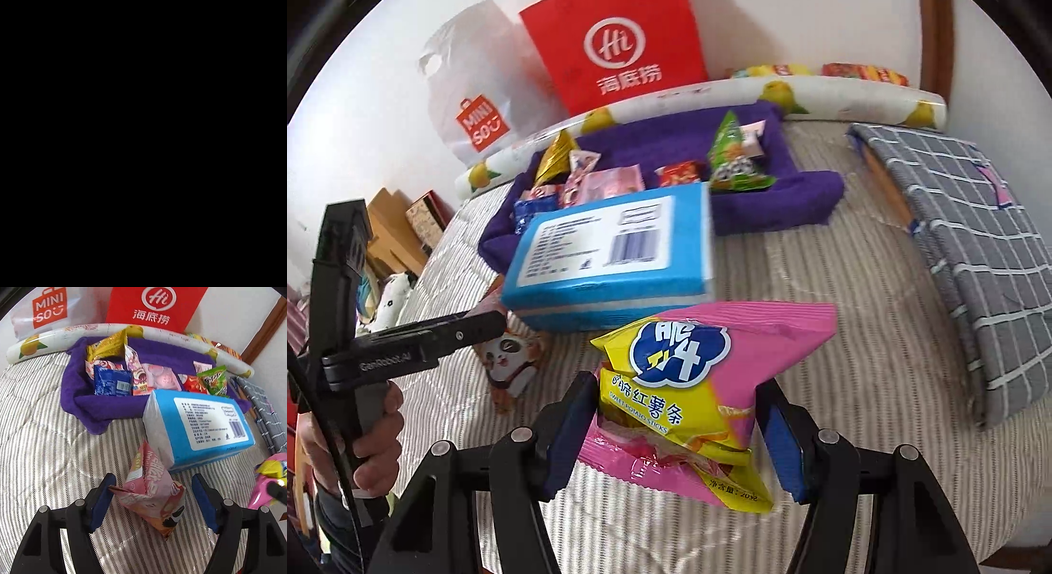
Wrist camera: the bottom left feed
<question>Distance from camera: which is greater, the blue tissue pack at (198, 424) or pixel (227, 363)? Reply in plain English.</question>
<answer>Measured from the camera, the farther of the blue tissue pack at (198, 424) and pixel (227, 363) is pixel (227, 363).</answer>
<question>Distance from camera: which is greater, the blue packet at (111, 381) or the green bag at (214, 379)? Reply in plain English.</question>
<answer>Measured from the camera, the farther of the blue packet at (111, 381) and the green bag at (214, 379) is the green bag.</answer>
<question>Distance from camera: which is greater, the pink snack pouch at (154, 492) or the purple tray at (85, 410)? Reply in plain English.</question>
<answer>Measured from the camera, the farther of the pink snack pouch at (154, 492) and the purple tray at (85, 410) is the purple tray.</answer>
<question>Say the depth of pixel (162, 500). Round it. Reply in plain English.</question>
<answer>The camera is separated from pixel (162, 500) by 9 cm.</answer>
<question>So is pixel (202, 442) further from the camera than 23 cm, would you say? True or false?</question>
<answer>false</answer>
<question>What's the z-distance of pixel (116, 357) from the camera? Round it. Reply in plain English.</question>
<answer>Pixel (116, 357) lies at roughly 24 cm from the camera.</answer>
